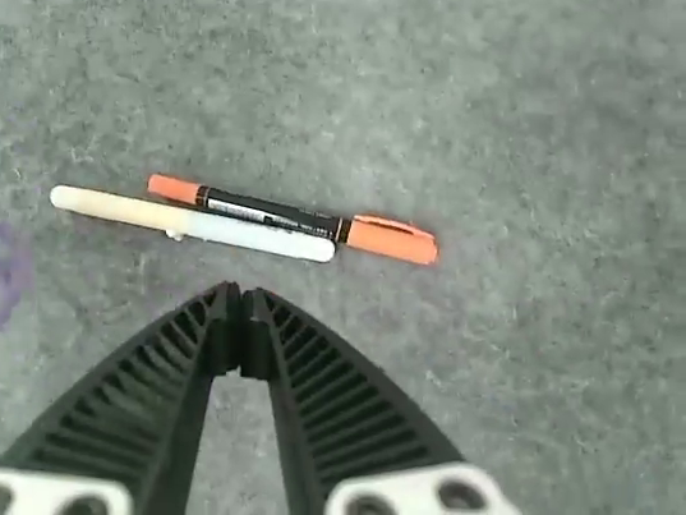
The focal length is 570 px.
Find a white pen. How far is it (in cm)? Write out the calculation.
Pixel: (179, 221)
Edges: (49, 197), (333, 254)
Apparent span = √((333 - 49)² + (254 - 197)²) = 290 px
Actual span ≈ 14.4 cm
Depth = focal length · actual span / apparent span = 570 · 14.4 / 290 = 28.3 cm
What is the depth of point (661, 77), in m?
0.26
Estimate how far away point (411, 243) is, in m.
0.27
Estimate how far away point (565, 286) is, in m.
0.26
